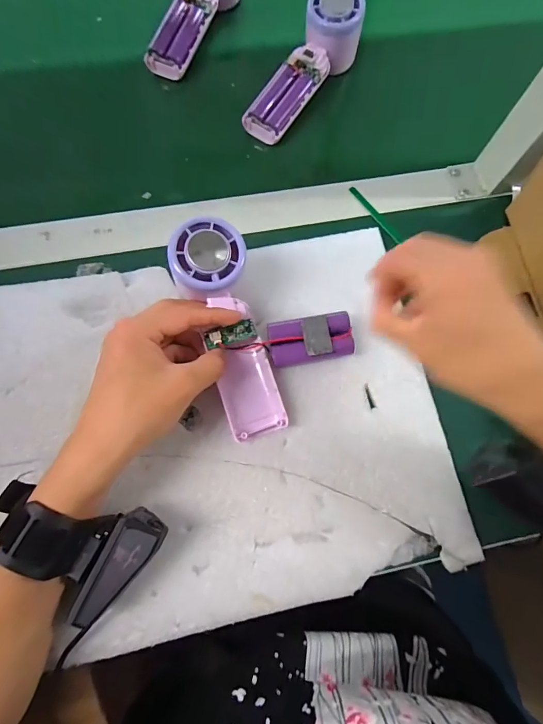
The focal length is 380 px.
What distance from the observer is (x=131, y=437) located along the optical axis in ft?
0.764

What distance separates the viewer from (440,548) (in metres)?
0.289

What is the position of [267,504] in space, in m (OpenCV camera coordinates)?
(-0.003, 0.105, 0.285)

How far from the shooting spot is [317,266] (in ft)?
1.137

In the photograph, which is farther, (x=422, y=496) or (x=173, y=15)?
(x=173, y=15)

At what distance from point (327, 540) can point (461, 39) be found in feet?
2.110

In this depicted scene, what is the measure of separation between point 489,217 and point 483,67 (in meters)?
0.311

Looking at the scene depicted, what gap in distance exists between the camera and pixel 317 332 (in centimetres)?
30.2

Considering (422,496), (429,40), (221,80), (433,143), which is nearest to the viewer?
(422,496)

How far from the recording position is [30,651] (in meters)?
0.224

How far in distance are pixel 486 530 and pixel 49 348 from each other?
36.6cm

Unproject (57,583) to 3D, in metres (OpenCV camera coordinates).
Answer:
(-0.130, 0.134, 0.234)

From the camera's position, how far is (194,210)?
13.97 inches

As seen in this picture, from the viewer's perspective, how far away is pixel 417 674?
314mm

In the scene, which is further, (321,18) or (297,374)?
(321,18)

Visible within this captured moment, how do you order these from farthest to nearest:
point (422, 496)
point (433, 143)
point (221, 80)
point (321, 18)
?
point (433, 143) → point (221, 80) → point (321, 18) → point (422, 496)

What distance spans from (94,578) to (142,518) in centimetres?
4.1

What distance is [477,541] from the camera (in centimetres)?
28.9

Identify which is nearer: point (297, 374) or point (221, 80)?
point (297, 374)

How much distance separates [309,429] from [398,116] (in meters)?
0.523

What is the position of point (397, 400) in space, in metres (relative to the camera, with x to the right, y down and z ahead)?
(0.103, 0.032, 0.313)

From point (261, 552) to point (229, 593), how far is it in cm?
3.4

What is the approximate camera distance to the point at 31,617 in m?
0.223
